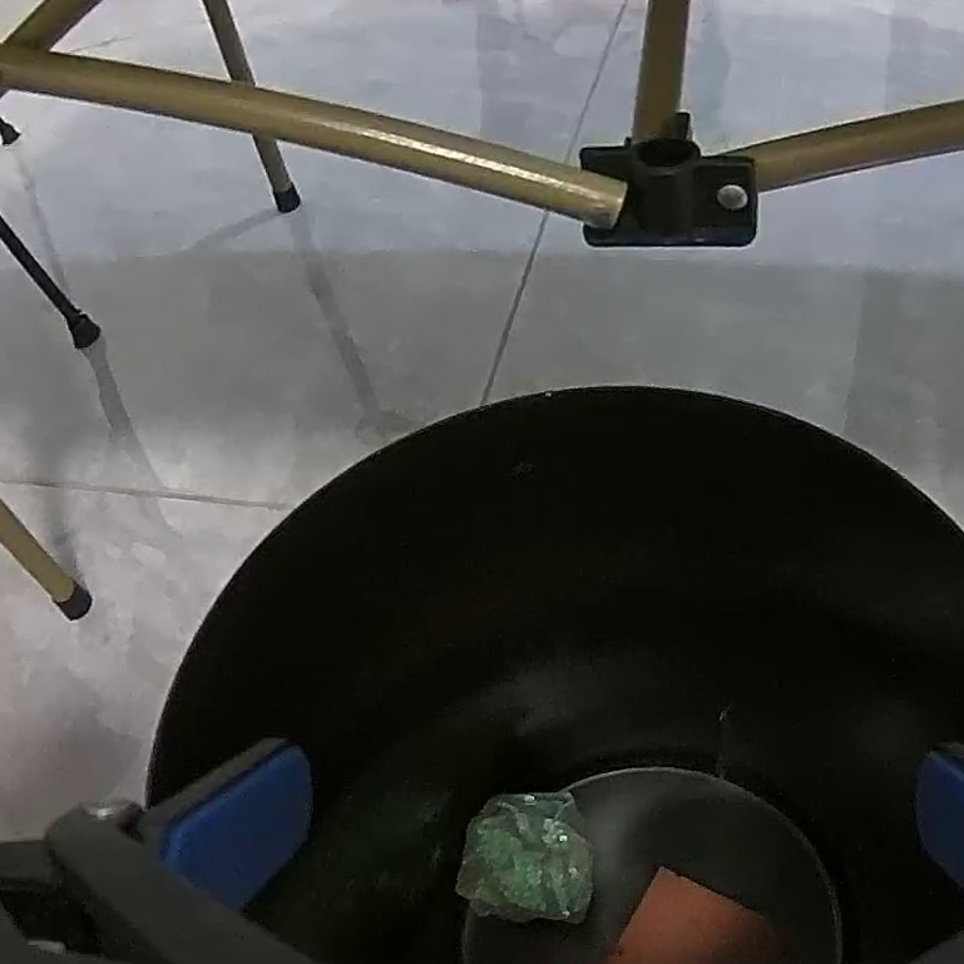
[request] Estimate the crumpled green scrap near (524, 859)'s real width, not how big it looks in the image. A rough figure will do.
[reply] 6 cm
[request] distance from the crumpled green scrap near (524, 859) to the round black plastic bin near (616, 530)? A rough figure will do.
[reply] 18 cm
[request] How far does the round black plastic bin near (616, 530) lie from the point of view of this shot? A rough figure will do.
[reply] 30 cm
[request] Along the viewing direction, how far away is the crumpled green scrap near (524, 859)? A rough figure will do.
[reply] 40 cm
